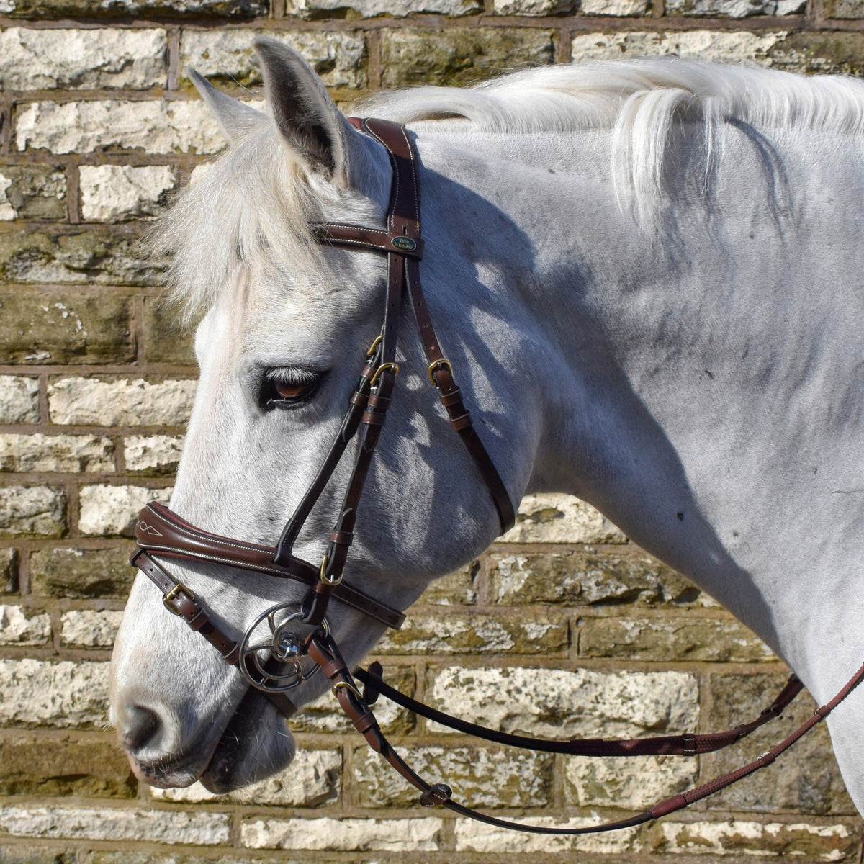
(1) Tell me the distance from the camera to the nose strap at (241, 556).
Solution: About 90.0cm
